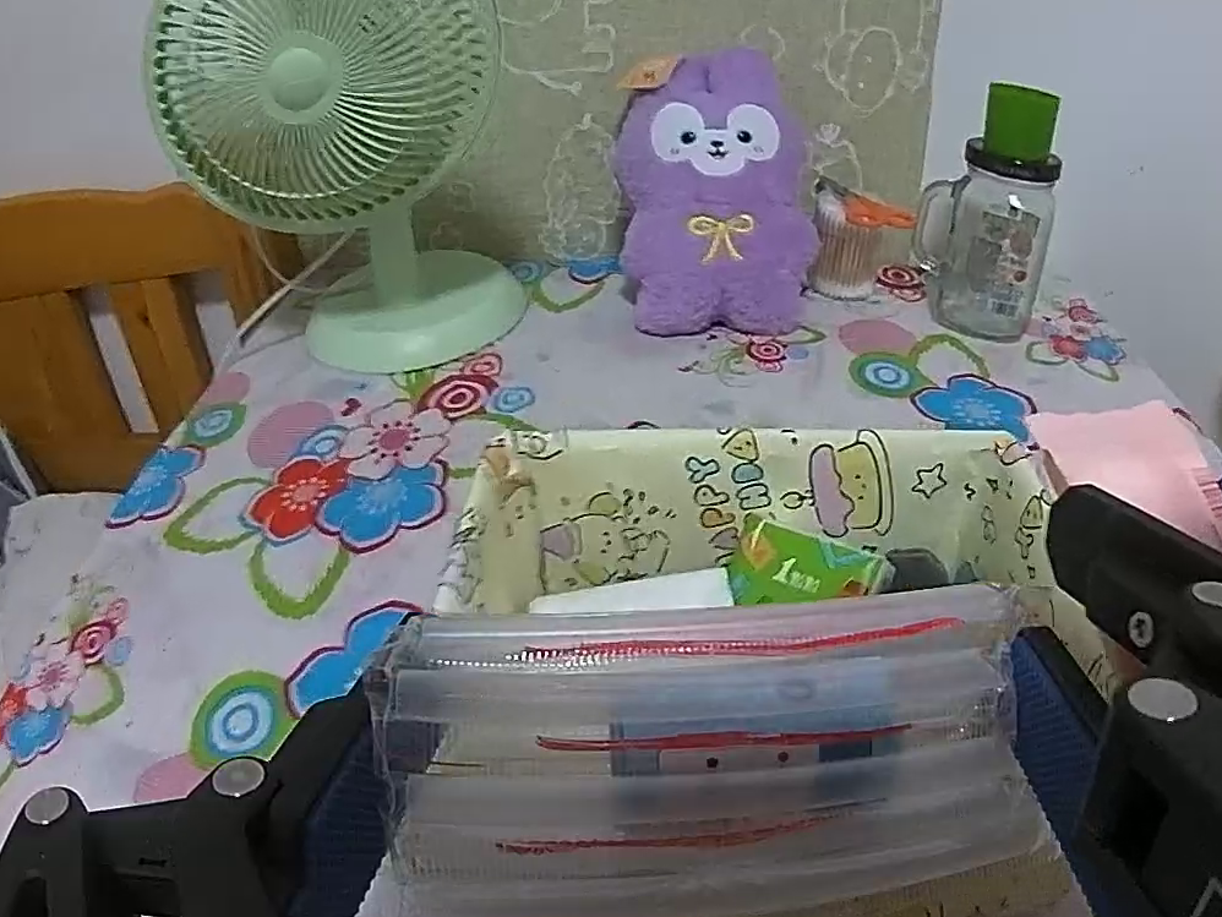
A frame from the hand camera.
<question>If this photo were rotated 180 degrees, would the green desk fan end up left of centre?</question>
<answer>no</answer>
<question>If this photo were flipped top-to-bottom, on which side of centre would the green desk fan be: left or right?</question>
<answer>left</answer>
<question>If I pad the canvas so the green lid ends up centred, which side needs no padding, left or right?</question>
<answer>left</answer>
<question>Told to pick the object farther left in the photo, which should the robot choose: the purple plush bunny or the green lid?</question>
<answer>the purple plush bunny</answer>
